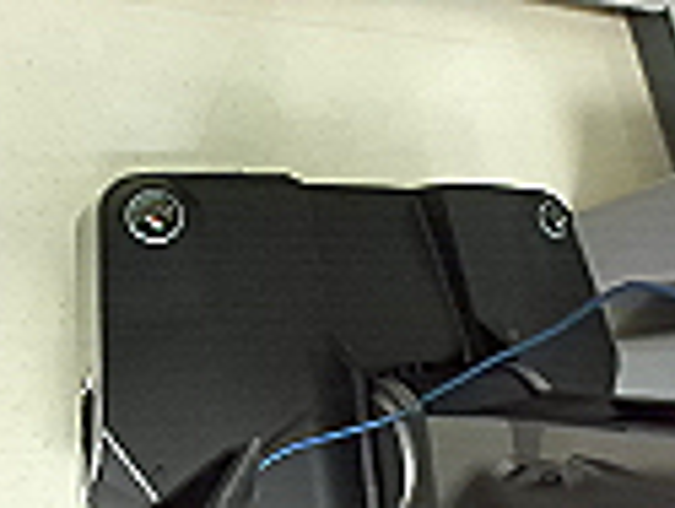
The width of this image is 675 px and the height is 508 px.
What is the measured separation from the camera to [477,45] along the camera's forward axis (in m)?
1.161

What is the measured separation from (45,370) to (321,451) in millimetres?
435

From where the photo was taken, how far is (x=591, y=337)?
0.676 meters

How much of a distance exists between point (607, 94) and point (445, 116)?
0.572 metres

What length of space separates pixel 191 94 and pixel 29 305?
42.4cm

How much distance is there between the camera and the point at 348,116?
96.8cm

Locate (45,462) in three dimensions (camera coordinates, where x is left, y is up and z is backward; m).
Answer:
(0.384, -0.275, -0.635)

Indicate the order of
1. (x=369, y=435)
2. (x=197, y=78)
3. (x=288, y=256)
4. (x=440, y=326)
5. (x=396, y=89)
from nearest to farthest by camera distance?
(x=369, y=435) → (x=288, y=256) → (x=440, y=326) → (x=197, y=78) → (x=396, y=89)

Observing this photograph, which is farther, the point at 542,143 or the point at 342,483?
the point at 542,143

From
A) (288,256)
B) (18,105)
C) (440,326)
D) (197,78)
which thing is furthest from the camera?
(197,78)

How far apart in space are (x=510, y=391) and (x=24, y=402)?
610 mm

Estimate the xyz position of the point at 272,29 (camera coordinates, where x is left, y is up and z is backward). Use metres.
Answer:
(0.125, 0.431, -0.937)

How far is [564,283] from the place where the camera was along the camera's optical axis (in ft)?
2.257

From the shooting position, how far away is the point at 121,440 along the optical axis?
1.359 feet

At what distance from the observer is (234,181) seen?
1.717ft

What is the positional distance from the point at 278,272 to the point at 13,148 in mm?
488

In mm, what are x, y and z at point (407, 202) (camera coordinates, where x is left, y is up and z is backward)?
(-96, 71, -677)

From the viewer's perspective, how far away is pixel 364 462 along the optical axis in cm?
43.7

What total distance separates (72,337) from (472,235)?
1.859 feet

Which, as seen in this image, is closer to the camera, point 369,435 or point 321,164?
point 369,435

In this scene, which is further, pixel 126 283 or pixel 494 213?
pixel 494 213

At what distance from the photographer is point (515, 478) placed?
28.3 cm

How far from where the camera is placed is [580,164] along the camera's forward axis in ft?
4.008
